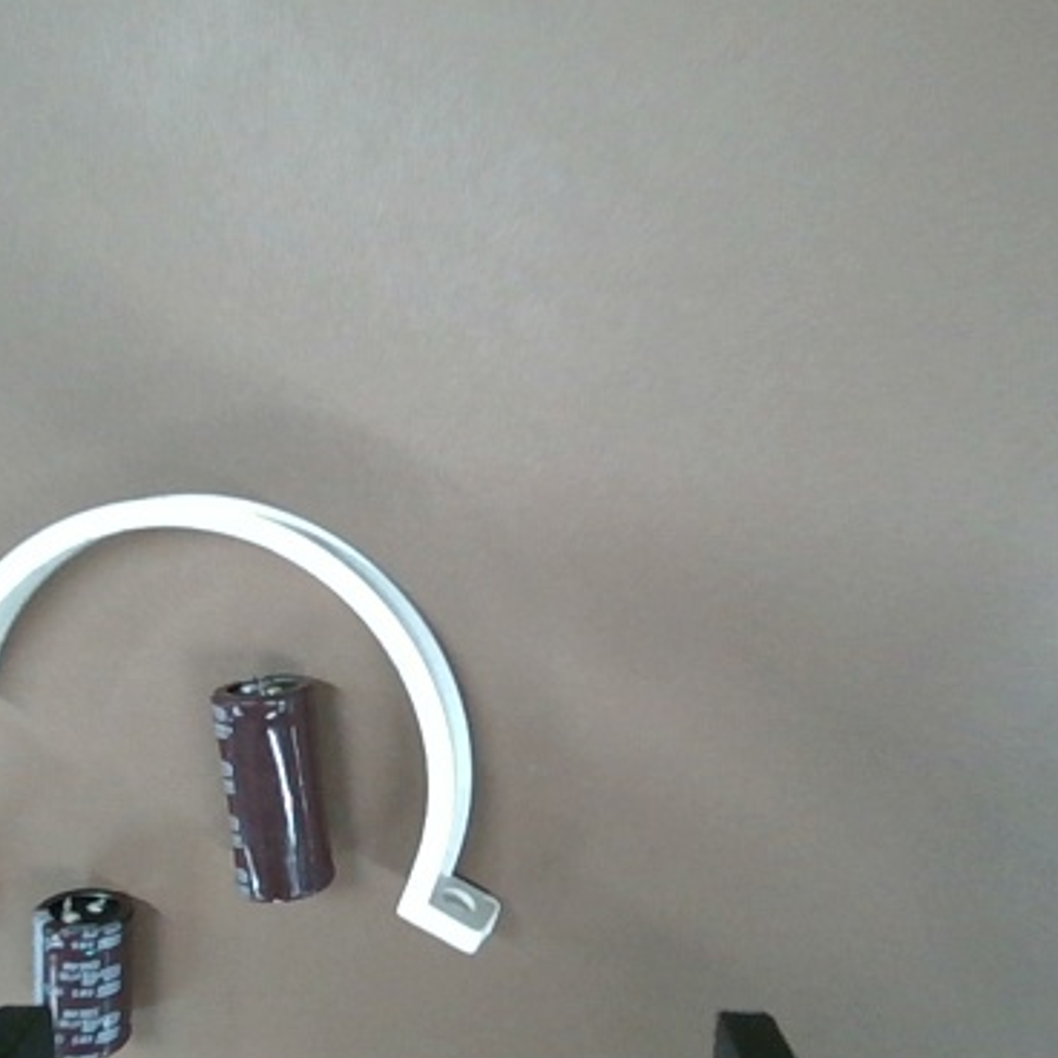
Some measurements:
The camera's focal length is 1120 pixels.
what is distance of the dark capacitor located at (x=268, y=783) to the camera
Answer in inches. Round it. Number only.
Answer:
12
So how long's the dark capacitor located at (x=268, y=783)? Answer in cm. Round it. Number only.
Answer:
6
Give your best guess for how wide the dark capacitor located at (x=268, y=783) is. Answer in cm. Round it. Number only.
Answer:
3
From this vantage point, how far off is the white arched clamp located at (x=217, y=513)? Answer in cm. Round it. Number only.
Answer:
31
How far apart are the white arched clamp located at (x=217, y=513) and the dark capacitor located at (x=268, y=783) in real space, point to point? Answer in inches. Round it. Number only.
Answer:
3
